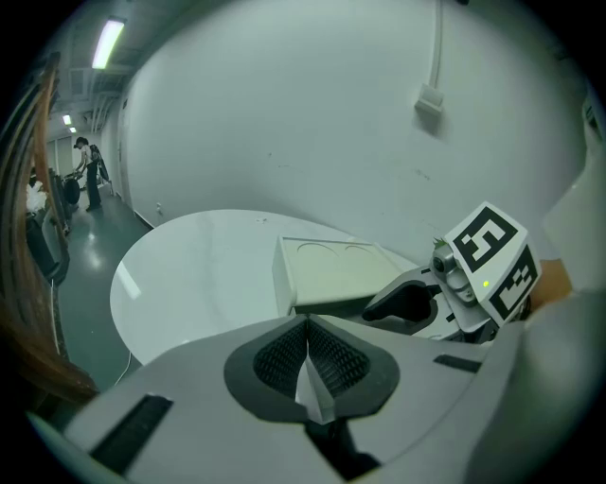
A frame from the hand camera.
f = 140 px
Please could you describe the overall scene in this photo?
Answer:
This is a wide-angle indoor view with a gripper in the foreground, facing a round white table by a plain, pale wall. A pale, boxy object sits on the table, and a second gripper device with black-and-white square markers is at the right. On the left, the room stretches back under ceiling lights.
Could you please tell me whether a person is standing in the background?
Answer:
Yes, someone is standing in the background on the left.
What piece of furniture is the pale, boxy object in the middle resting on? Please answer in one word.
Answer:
Table
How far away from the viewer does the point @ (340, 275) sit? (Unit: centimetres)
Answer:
The point @ (340, 275) is at a depth of 22.5 cm.
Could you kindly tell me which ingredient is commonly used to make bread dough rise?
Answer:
Yeast
